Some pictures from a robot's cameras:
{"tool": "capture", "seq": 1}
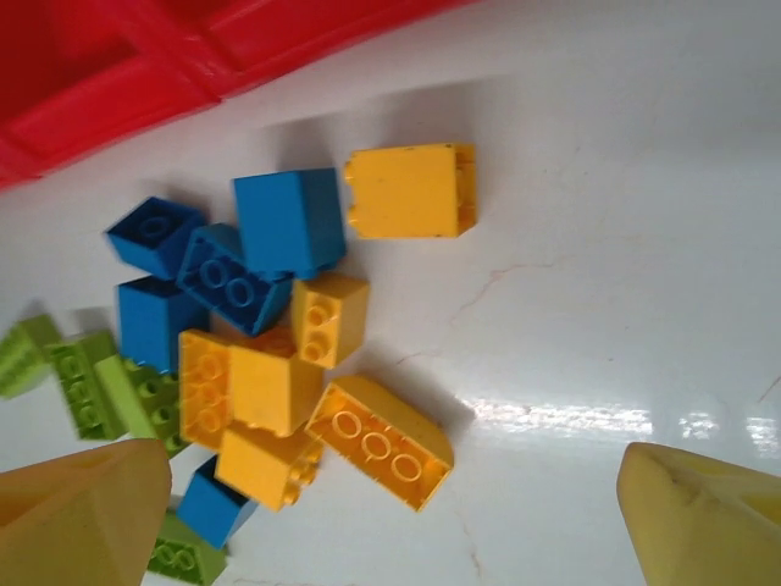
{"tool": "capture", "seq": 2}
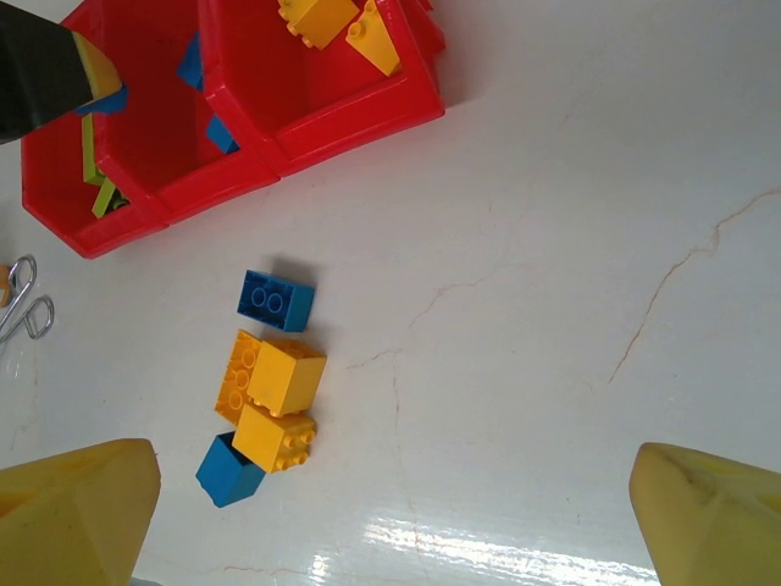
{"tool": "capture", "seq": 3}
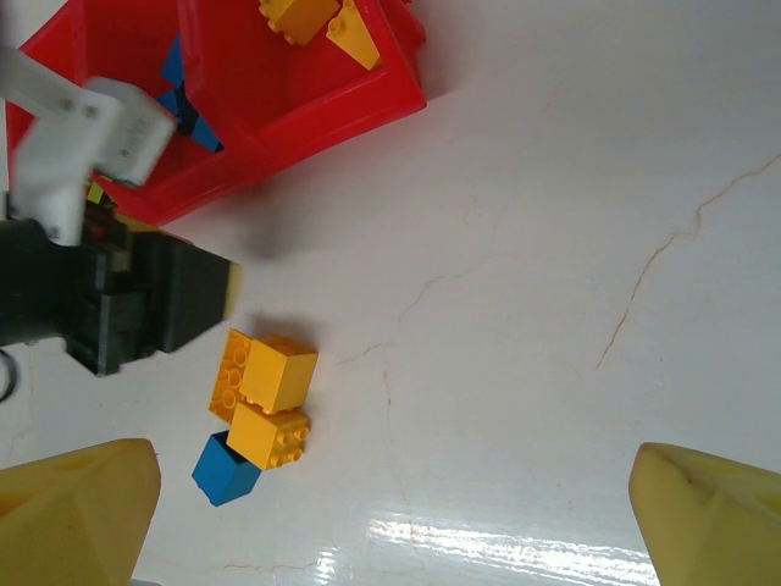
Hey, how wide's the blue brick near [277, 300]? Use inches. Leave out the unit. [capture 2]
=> 1.3
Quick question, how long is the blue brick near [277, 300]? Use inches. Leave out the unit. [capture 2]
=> 2.1
